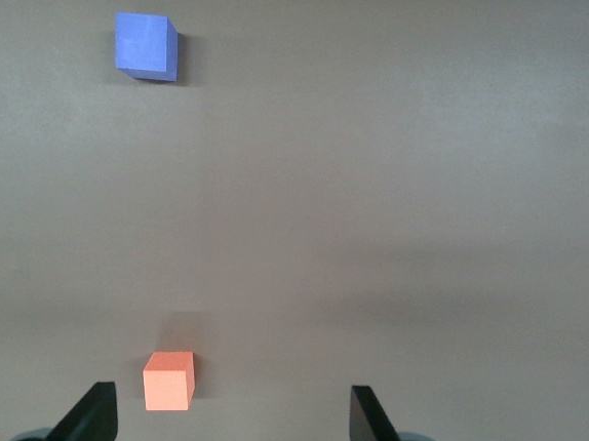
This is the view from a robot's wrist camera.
Keeping the gripper fixed, does the blue block at (145, 36) need to slide rightward to come in line with it? yes
Moving the blue block at (145, 36) toward the orange block at (168, 373): up or down, as seen in the picture? down
gripper needs to line up with the orange block at (168, 373). which way should it move sideways, left or right? left
